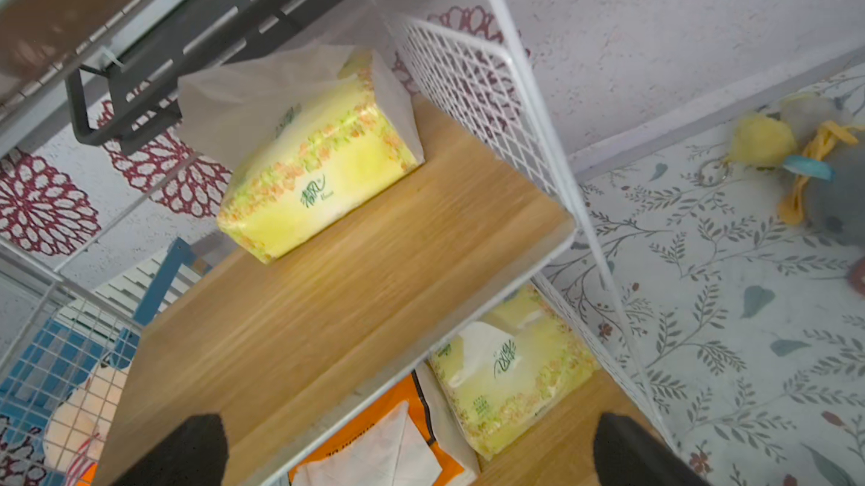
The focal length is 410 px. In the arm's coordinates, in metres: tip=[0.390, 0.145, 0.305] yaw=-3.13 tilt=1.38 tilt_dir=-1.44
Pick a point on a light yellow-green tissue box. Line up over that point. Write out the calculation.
Light yellow-green tissue box: pixel (516, 359)
Spot straight below the gripper: below the picture
Error right in the picture ≈ -0.033 m
Error up in the picture ≈ 0.148 m
Picture right, in the arm's axes = (cos(yaw), sin(yaw)) = (cos(-3.13), sin(-3.13)) = (-1.000, -0.012)
Picture up, in the arm's axes = (-sin(yaw), cos(yaw)) = (0.012, -1.000)
Move = error right × picture right + error up × picture up = -0.033 × (-1.000, -0.012) + 0.148 × (0.012, -1.000) = (0.035, -0.148) m
Goal = tip + move = (0.390, 0.145) + (0.035, -0.148) = (0.425, -0.003) m
Length of the move = √(0.035² + (-0.148)²) = 0.152 m
Lined up to begin with (within 0.02 m)? 0.152 ≥ 0.02, so no
